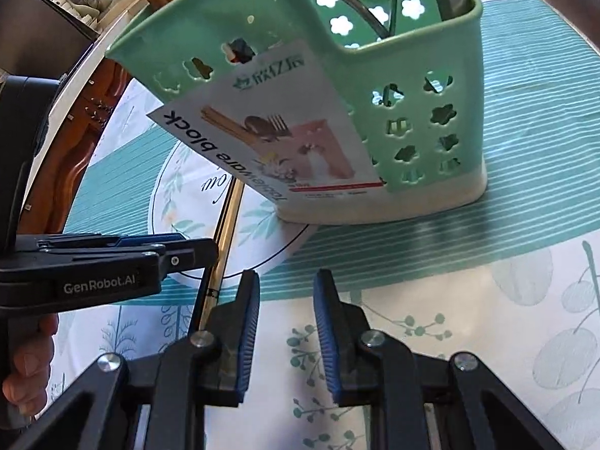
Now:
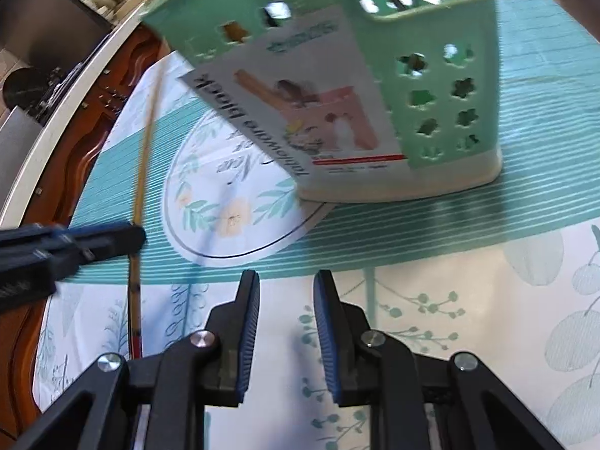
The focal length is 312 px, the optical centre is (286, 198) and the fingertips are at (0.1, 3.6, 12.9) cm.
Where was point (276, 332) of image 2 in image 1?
[266, 354]
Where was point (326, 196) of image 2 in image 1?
[307, 218]
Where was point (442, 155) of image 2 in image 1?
[423, 179]
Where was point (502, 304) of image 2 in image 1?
[489, 325]
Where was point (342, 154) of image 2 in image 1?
[319, 183]
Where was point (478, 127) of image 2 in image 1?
[460, 150]
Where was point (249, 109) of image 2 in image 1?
[220, 144]
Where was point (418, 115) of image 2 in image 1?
[395, 143]
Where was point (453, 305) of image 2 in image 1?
[439, 327]
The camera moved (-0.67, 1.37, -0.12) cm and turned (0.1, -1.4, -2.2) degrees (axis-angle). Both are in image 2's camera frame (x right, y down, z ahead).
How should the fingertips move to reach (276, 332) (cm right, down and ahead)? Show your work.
Match in image 1: (266, 354)
Lens distortion: too large to triangulate
Depth by eye ≈ 16.2 cm
Right of the camera ≈ -0.6 cm
Down from the camera ≈ 7.4 cm
From the fingertips = (right, down, depth) − fingertips = (-0.6, 7.4, 16.2) − (0.1, 3.6, 12.9) = (-0.7, 3.8, 3.3) cm
Between the fingers? no
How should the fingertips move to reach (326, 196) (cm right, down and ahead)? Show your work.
Match in image 1: (307, 218)
Lens distortion: small
With the camera's turn undone = (307, 218) rotated by (-0.1, 1.4, 2.2) degrees = (314, 220)
Shift in y = 220 − 196 = 24 px
Pixels from centre = 220 − 198 = 22 px
Depth = (focal length × move down − pixels from centre × move ahead) ÷ shift = (312 × 1.37 − 22 × (-0.12)) ÷ 24 = (427.44 − (-2.64)) ÷ 24 = 430.08 ÷ 24 = 17.9 cm
Right of the camera = (x − centre x) × depth ÷ focal length = (326 − 286) × 17.9 ÷ 312 = 2.3 cm
Down from the camera = (y − centre y) × depth ÷ focal length = (196 − 198) × 17.9 ÷ 312 = -0.1 cm
From the fingertips = (right, down, depth) − fingertips = (2.3, -0.1, 17.9) − (0.1, 3.6, 12.9) = (2.2, -3.7, 5.0) cm
Between the fingers? no
